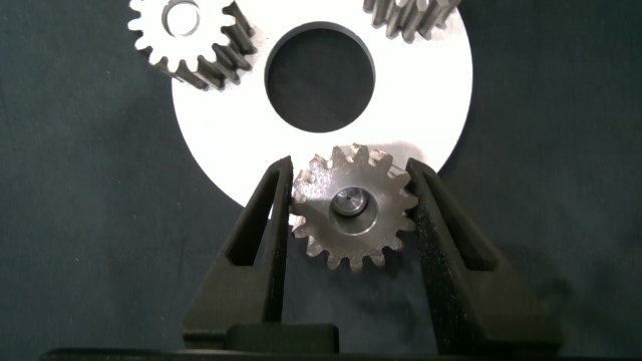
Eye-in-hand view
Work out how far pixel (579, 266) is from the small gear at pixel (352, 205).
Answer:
About 125mm apart.
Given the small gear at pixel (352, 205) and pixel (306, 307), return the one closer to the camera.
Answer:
Looks like the small gear at pixel (352, 205).
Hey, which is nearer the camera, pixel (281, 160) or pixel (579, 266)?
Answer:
Should be pixel (281, 160).
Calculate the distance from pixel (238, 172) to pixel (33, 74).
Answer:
They're about 115mm apart.
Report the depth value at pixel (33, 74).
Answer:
159mm, roughly.
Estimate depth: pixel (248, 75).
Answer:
About 150mm.
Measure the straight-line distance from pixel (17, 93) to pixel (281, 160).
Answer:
Close to 146mm.
